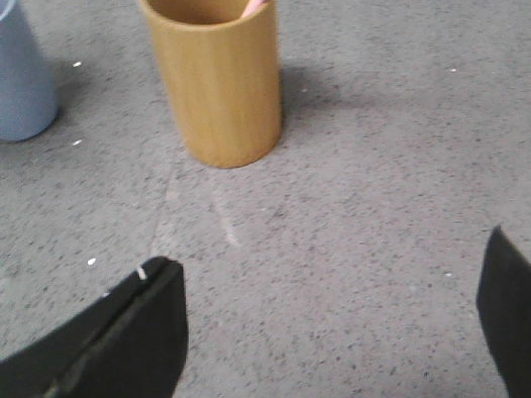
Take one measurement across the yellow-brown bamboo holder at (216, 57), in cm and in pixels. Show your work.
True size ≈ 7.7 cm
Edges: (160, 75), (275, 40)
Size in the image = sqrt((275 - 160)^2 + (75 - 40)^2) = 120 px
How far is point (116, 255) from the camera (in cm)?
33.5
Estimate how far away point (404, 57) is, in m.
0.46
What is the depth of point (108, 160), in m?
0.38
